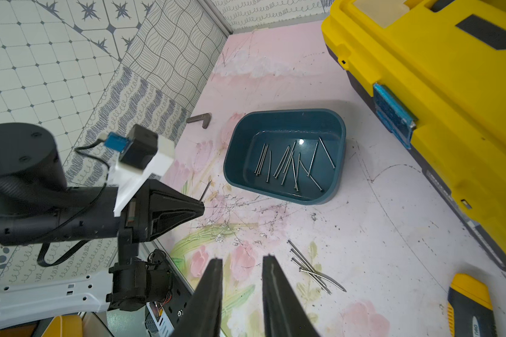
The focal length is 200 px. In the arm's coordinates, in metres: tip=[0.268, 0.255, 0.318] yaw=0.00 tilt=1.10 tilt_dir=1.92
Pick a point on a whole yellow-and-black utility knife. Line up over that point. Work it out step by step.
Whole yellow-and-black utility knife: pixel (470, 314)
Spot straight below the gripper: (352, 276)
Gap right in the picture ≈ 0.114 m
Gap up in the picture ≈ -0.034 m
Picture right, in the arm's axes = (cos(yaw), sin(yaw)) = (cos(0.00), sin(0.00)) = (1.000, 0.000)
Picture up, in the arm's axes = (-sin(yaw), cos(yaw)) = (0.000, 1.000)
Move = gap right · picture right + gap up · picture up = 0.114 · (1.000, 0.000) + (-0.034) · (0.000, 1.000) = (0.114, -0.034) m
Target = tip + move = (0.268, 0.255) + (0.114, -0.034) = (0.382, 0.221) m
Length of the move = √(0.114² + (-0.034)²) = 0.119 m
Lined up before the move (within 0.02 m)? 0.119 ≥ 0.02, so no
